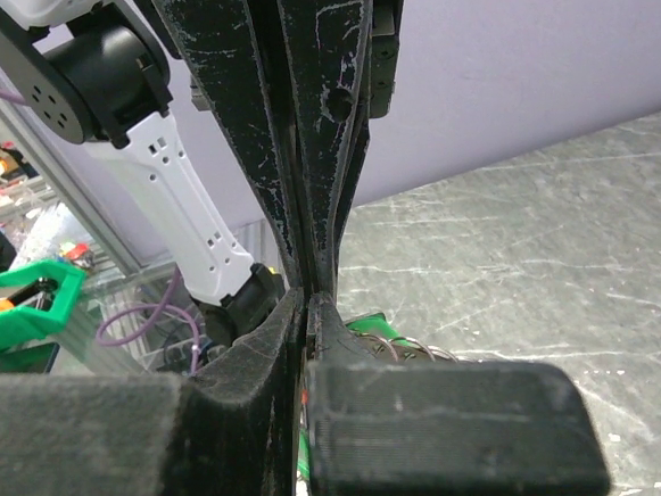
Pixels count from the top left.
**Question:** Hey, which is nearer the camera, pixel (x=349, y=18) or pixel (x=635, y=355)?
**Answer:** Pixel (x=349, y=18)

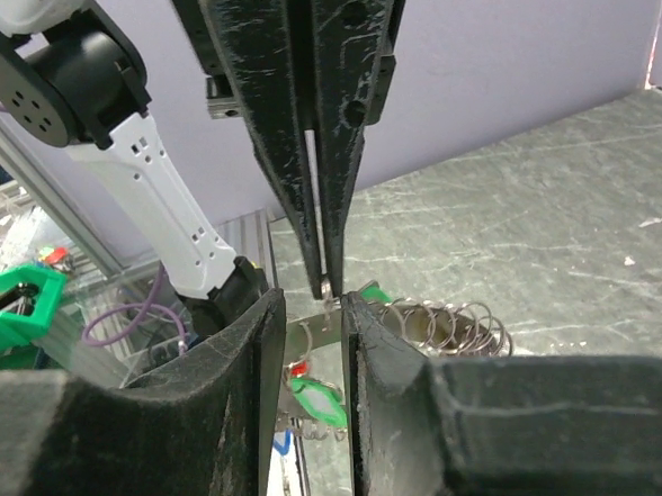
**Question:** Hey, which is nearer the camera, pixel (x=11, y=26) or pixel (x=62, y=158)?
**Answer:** Pixel (x=11, y=26)

